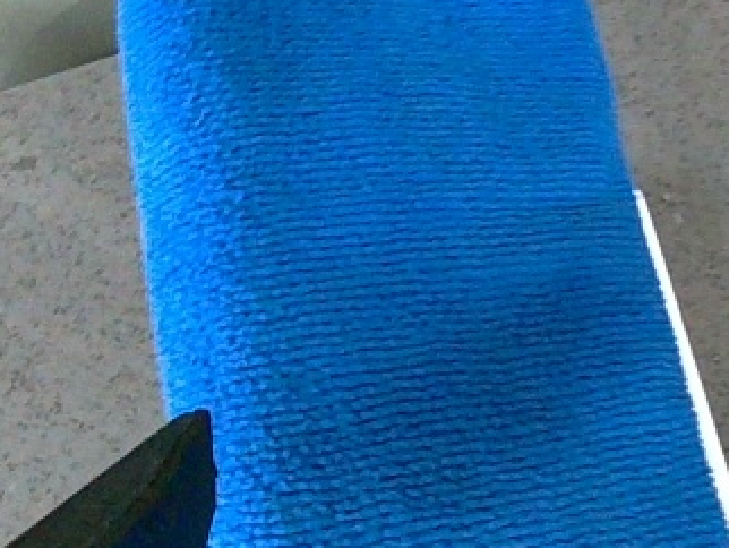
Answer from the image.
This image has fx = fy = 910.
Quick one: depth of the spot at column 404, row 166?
17 cm.

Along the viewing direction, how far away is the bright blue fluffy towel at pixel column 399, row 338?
16 cm.

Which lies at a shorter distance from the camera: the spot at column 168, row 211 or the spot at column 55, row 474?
The spot at column 168, row 211.

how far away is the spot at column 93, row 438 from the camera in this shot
36 cm.

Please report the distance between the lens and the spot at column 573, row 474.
16 cm.

